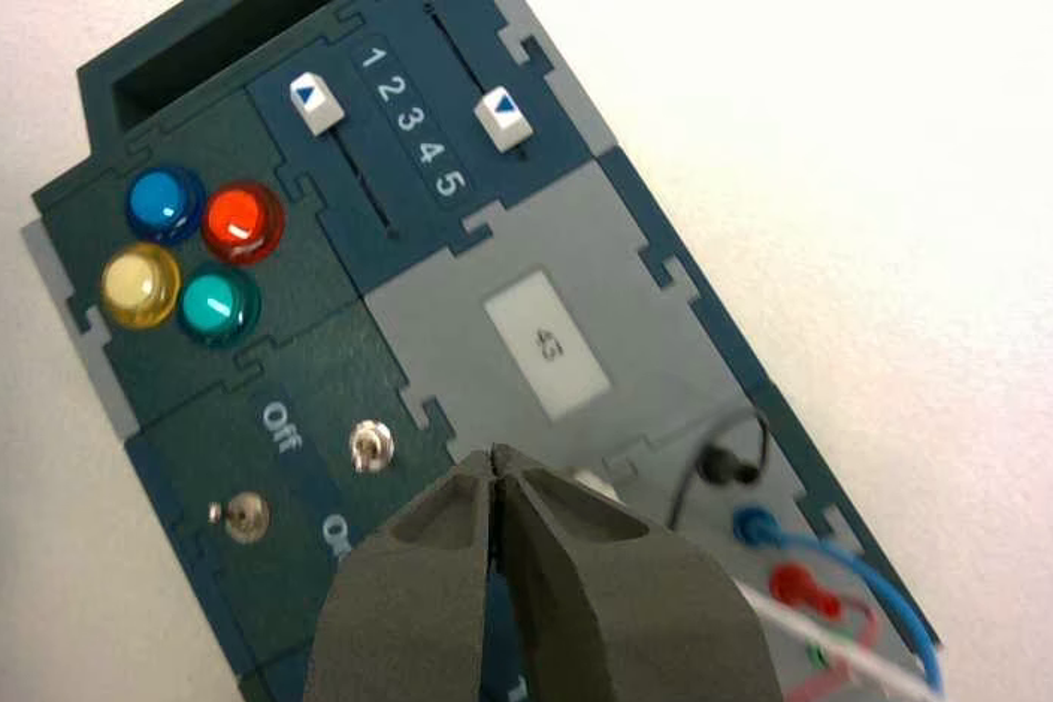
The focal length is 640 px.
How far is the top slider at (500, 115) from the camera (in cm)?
21.3
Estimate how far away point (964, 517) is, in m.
0.279
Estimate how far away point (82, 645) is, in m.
0.327
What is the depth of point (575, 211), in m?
0.227
